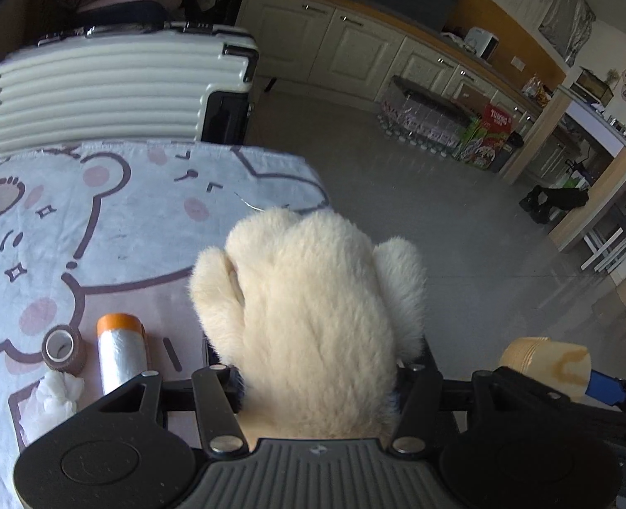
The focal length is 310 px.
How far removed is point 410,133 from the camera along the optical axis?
4.149ft

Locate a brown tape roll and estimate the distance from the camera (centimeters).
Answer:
[63, 351], 19.6 centimeters

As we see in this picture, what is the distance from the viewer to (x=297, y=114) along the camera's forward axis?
1.129 metres

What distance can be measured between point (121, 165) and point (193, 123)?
137 millimetres

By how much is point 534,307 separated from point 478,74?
1244 millimetres

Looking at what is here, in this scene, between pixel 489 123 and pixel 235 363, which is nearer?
pixel 235 363

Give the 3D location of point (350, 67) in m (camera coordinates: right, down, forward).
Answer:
(0.162, -0.847, 1.210)

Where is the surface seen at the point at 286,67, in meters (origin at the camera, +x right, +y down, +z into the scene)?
(-0.114, -0.810, 1.154)

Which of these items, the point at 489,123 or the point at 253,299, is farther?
the point at 489,123

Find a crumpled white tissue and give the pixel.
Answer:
[55, 394]

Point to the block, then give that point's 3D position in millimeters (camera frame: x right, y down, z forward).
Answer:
[545,365], at (129, 58, 127)

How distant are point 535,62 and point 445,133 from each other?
1.736 metres

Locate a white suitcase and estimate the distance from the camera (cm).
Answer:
[119, 91], 36.2 cm

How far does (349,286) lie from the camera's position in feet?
0.343

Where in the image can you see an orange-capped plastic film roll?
[121, 353]

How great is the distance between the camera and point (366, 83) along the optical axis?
4.215 ft

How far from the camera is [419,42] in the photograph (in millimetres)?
1131

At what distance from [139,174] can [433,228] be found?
0.791 meters

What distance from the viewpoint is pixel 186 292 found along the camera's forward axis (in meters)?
0.301

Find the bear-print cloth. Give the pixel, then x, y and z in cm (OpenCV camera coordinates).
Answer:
(111, 236), at (-23.9, -2.6, 31.2)

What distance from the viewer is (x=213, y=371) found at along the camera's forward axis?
0.313ft

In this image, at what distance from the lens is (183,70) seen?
1.241ft

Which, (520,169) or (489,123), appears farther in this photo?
(520,169)
